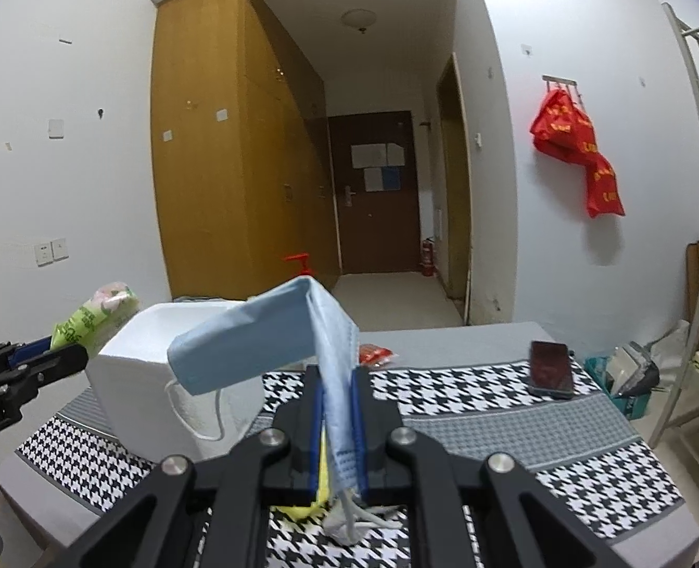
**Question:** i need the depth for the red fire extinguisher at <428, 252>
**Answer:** Roughly 382.8 cm from the viewpoint.

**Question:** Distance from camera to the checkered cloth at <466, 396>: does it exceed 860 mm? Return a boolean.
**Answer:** false

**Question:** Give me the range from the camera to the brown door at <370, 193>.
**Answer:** Depth: 386.7 cm.

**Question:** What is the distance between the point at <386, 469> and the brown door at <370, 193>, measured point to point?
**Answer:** Approximately 398.2 cm.

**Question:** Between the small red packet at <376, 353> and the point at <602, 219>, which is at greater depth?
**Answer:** The point at <602, 219> is farther.

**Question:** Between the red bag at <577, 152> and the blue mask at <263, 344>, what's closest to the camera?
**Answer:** The blue mask is in front.

